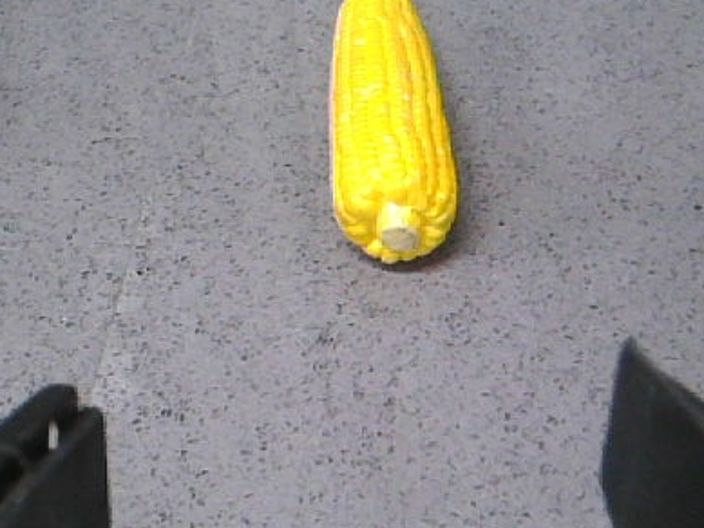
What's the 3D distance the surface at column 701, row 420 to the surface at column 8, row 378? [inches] 11.4
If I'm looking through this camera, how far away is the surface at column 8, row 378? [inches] 13.2
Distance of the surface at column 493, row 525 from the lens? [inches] 11.8
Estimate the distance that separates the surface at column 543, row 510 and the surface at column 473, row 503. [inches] 0.9
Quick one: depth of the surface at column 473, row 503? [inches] 11.9
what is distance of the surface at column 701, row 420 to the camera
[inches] 3.9
